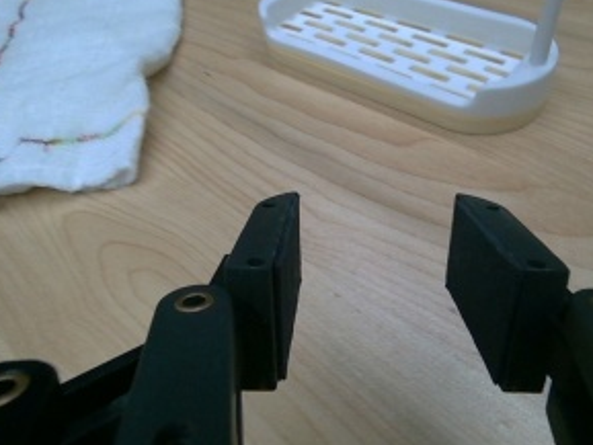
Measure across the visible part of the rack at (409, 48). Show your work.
Actual size ≈ 14.2 cm
Edges: (280, 52), (559, 52)
Size in the image = 559 − 280 = 279 px
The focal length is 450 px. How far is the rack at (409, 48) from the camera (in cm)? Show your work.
Depth = focal length × actual size / size in the image = 450 × 14.2 / 279 = 22.9 cm
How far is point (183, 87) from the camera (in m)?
0.255
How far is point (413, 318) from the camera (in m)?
0.151
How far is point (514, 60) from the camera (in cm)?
21.8
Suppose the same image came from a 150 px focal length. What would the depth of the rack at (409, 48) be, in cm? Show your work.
Depth = focal length × actual size / size in the image = 150 × 14.2 / 279 = 7.6 cm
